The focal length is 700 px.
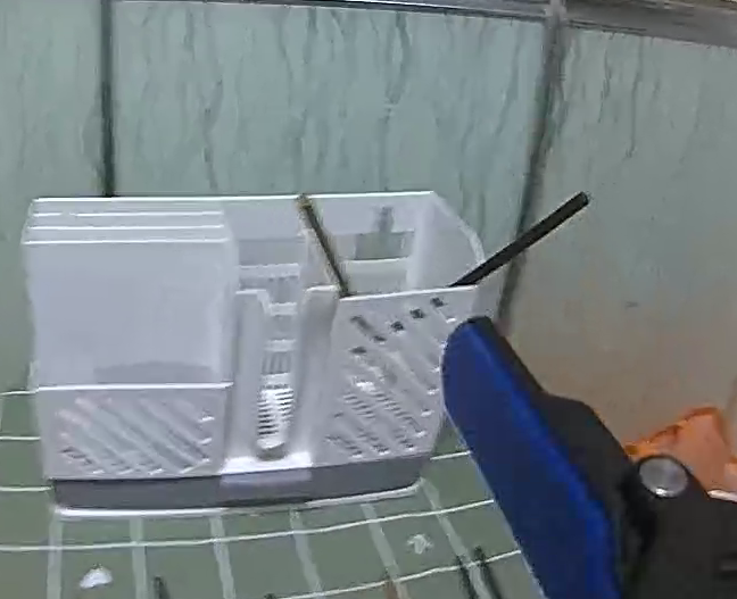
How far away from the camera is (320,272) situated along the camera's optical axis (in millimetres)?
404

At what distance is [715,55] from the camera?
68.9 cm

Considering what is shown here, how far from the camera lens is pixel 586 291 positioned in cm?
80.9

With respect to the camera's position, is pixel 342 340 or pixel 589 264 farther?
pixel 589 264

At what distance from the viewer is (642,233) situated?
2.565 ft

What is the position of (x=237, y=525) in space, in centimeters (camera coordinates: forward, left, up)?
(41.9, 7.3, -14.3)

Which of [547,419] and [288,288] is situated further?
[288,288]

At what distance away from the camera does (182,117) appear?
66.4 cm

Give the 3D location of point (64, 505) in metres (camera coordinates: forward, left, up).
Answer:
(0.387, 0.174, -0.133)

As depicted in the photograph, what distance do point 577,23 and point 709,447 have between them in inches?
22.12

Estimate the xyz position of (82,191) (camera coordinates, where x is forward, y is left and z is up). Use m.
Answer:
(0.692, 0.302, 0.111)

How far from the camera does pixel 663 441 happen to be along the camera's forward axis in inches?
32.55

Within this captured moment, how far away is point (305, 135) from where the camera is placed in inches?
27.13

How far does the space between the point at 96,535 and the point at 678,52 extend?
0.701 meters

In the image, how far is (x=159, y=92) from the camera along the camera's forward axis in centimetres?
64.7

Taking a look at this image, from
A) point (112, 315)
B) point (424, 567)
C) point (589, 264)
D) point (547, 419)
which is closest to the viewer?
point (547, 419)

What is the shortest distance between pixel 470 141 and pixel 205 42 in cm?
28.9

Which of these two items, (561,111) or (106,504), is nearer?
(106,504)

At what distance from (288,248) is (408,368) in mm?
104

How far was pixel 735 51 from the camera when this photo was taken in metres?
0.691

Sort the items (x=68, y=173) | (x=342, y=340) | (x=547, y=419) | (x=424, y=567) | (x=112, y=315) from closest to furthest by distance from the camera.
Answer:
(x=547, y=419), (x=112, y=315), (x=342, y=340), (x=424, y=567), (x=68, y=173)

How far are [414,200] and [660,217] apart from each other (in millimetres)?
466
